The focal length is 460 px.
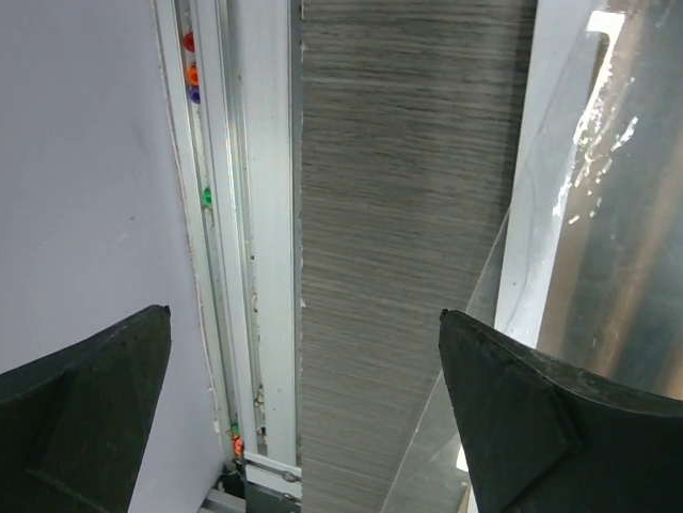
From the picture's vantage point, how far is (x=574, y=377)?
0.299ft

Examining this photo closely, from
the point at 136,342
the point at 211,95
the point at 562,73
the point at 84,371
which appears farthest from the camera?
the point at 211,95

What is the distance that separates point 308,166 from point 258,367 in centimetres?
15.0

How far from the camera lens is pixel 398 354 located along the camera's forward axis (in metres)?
0.217

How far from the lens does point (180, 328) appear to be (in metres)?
0.293

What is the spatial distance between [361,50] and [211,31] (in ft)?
0.232

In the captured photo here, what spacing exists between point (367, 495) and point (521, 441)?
0.222m

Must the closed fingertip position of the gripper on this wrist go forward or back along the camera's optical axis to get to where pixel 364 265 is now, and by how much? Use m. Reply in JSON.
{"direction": "forward", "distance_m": 0.048}

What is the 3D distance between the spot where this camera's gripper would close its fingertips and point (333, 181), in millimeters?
58

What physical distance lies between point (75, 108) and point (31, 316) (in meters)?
0.086

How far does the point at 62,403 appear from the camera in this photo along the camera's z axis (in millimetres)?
81

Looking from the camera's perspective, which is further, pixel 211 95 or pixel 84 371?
pixel 211 95

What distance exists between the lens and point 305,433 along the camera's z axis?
0.892 ft

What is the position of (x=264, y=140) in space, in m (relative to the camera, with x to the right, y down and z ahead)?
(-0.032, -0.048, 0.191)

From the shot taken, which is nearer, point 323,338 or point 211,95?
point 211,95

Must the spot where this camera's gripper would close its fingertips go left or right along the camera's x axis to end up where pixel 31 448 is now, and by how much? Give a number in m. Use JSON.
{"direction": "left", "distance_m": 0.039}

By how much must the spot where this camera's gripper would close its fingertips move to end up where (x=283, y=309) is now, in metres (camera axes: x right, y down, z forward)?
(-0.018, 0.009, 0.090)

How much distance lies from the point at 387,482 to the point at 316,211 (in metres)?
0.176

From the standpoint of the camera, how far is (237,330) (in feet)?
0.873

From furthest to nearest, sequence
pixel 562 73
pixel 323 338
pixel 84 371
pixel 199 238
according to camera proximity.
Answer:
pixel 199 238
pixel 323 338
pixel 562 73
pixel 84 371

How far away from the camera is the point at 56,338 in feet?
0.622

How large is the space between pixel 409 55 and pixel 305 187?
63 mm

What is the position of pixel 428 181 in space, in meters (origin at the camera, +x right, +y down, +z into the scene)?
(0.031, -0.027, 0.169)

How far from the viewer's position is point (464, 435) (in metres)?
0.127

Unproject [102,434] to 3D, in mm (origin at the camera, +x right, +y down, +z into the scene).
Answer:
(-53, 39, 98)

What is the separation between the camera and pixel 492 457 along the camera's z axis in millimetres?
108

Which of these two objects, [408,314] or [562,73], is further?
[408,314]
